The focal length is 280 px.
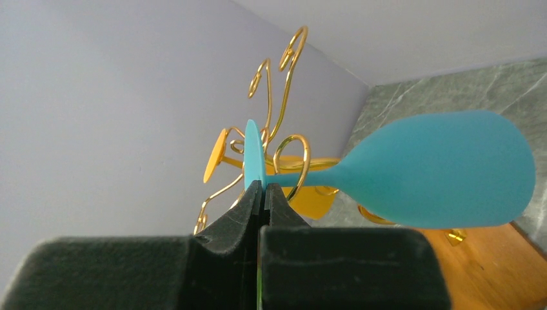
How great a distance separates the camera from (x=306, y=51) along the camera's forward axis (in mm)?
728

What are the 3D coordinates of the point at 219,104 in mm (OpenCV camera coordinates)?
(-143, -118, 681)

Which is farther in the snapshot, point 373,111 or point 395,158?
point 373,111

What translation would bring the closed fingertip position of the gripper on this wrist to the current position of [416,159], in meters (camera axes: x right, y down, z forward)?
(0.075, -0.016, -0.009)

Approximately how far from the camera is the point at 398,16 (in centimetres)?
45.9

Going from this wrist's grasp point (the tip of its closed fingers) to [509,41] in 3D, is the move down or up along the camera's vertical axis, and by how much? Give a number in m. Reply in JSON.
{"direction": "up", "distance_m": 0.180}

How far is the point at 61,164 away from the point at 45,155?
1.32 inches

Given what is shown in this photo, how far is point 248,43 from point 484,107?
50.9cm

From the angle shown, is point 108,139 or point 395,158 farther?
point 108,139

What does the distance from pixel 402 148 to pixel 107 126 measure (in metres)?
0.651

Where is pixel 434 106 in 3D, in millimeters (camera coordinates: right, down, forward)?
(297, -89, 529)

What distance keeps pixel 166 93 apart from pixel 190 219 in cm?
30.8

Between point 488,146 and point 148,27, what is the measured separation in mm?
680

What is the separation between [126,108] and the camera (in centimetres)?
62.3

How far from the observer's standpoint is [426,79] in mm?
582

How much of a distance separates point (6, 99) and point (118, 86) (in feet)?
0.672

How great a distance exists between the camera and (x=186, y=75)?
65.2cm

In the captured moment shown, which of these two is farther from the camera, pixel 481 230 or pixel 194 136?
pixel 194 136

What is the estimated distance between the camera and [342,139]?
78.5 cm

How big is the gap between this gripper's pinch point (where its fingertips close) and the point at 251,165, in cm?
2.4

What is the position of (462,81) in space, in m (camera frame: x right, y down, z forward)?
(0.327, -0.128, 0.493)

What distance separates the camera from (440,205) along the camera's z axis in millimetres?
139

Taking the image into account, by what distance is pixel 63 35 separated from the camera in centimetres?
57.3

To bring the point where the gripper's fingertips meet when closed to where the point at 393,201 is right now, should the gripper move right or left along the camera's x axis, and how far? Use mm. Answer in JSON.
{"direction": "right", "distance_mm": 66}

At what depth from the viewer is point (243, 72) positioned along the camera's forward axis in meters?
0.689

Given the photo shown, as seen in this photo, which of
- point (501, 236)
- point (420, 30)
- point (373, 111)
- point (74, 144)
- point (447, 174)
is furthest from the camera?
point (373, 111)

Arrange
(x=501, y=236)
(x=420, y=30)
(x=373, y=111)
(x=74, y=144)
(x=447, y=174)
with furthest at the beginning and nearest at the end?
(x=373, y=111) → (x=74, y=144) → (x=420, y=30) → (x=501, y=236) → (x=447, y=174)
